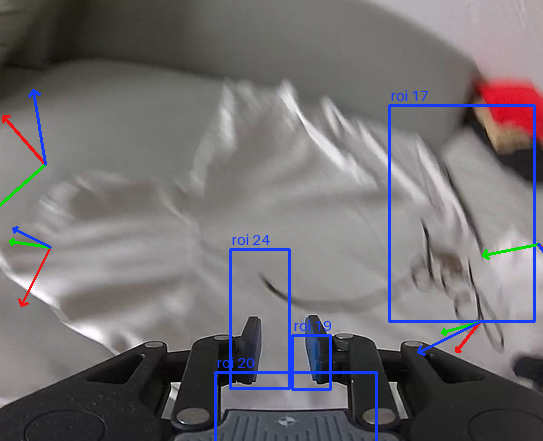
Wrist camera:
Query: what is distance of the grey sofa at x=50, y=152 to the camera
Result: Around 246 mm.
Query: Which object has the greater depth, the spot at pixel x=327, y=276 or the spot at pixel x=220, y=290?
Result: The spot at pixel x=327, y=276.
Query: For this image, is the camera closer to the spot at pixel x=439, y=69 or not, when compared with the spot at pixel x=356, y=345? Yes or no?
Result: No.
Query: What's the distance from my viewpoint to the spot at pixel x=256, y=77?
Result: Around 552 mm.
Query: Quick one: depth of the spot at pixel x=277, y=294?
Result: Around 201 mm.
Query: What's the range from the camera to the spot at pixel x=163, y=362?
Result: Around 83 mm.
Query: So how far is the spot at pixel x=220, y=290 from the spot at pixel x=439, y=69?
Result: Around 630 mm.
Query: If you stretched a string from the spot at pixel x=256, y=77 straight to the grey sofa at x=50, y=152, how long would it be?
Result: Around 406 mm.
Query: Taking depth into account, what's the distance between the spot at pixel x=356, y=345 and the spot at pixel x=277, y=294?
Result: Around 112 mm.
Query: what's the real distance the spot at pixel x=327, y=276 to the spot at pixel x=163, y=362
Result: Around 161 mm.
